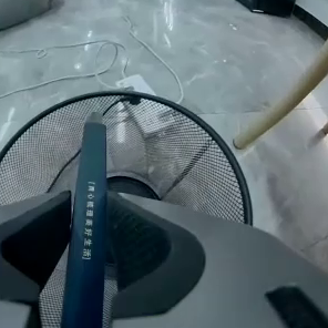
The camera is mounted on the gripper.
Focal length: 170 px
* **more distant: point (149,41) or the slim dark-blue pack located at (91,149):** point (149,41)
* **point (51,22) camera range:** 688 millimeters
* **camera range to point (77,37):** 618 millimeters
* **point (24,30) z distance from camera:** 637 millimeters
* **nearer item, point (25,31) vs point (161,149):** point (161,149)
* **point (131,45) z distance from camera:** 616 millimeters
